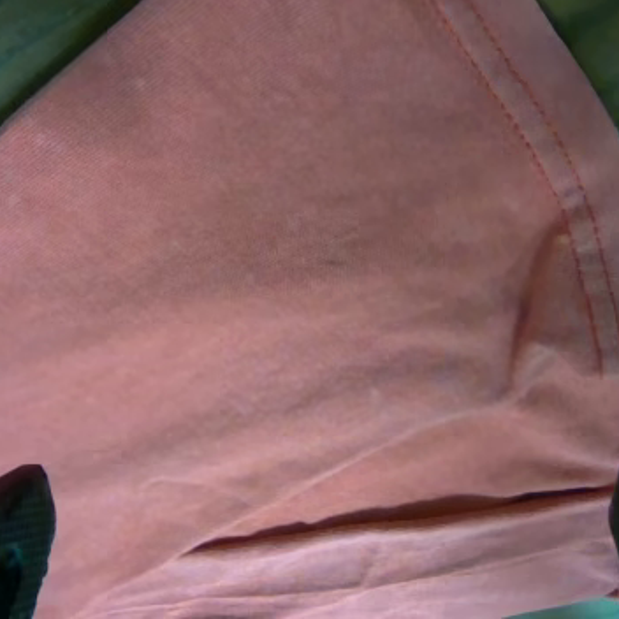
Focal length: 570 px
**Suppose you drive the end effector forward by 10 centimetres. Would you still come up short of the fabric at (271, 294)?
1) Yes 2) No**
2)

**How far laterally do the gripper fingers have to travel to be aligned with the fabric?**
Left: 1.6 centimetres

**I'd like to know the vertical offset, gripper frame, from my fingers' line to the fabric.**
Up: 0.5 centimetres

